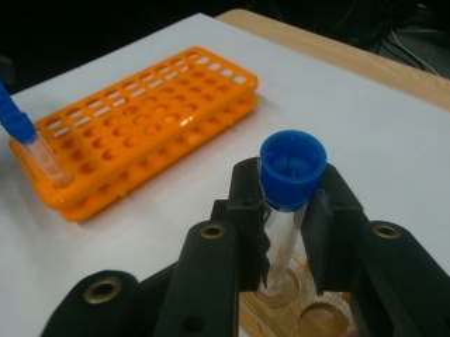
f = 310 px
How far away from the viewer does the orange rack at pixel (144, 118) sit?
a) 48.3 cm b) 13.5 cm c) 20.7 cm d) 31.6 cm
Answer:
d)
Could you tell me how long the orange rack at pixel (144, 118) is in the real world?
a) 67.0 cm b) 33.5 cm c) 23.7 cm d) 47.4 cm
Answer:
c)
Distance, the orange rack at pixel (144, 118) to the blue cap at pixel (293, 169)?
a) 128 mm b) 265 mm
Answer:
b)
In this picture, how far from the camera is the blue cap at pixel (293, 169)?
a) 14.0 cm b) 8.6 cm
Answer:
b)
